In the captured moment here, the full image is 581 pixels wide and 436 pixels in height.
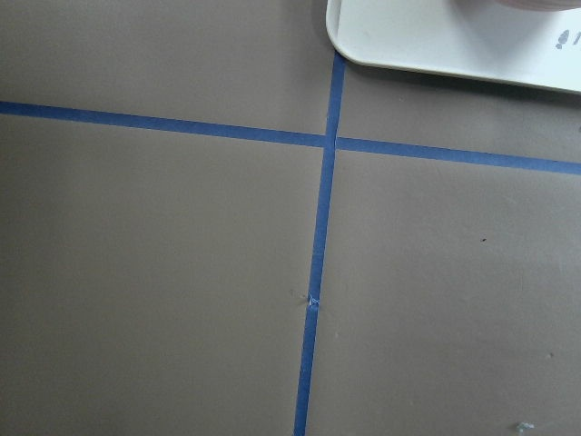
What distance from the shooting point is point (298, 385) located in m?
0.360

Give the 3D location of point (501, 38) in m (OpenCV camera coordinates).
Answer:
(0.170, -0.146, 0.337)

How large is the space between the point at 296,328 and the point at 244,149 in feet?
0.513

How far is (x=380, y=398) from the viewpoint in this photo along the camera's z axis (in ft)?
1.185

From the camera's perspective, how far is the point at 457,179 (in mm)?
350

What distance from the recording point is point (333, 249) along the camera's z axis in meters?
0.353

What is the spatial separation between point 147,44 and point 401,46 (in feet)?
0.672

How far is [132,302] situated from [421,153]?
0.271 m

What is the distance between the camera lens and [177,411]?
1.182ft

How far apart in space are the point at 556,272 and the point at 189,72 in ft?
1.145

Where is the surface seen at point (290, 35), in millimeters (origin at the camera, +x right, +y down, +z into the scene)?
(0, -149, 341)

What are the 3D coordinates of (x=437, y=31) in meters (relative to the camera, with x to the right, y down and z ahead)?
(0.117, -0.151, 0.336)

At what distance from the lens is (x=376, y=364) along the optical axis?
360 mm

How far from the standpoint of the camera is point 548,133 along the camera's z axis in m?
0.348

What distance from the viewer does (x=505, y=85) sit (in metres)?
0.346

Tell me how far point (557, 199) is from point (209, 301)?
30.5 centimetres

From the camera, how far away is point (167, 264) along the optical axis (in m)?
0.352

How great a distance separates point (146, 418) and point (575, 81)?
453mm
